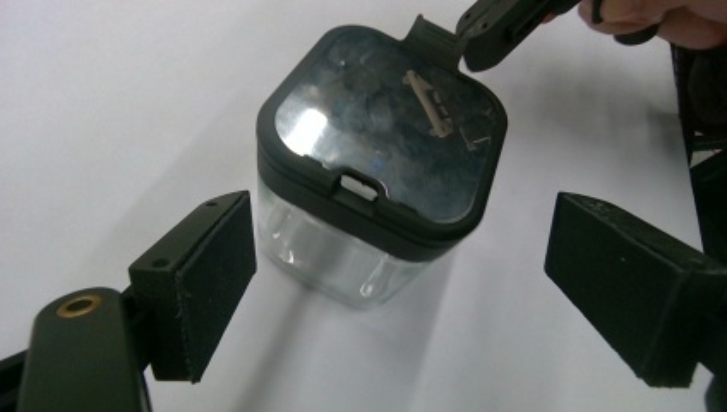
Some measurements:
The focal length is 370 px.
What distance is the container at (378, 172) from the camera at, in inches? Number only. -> 4.3
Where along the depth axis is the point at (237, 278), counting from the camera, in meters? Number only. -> 0.089
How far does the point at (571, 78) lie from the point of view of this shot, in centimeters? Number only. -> 31.2
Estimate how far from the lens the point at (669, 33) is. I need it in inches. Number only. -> 8.9
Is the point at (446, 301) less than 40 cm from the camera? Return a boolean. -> True
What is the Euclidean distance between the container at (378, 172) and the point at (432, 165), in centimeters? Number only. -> 1.9
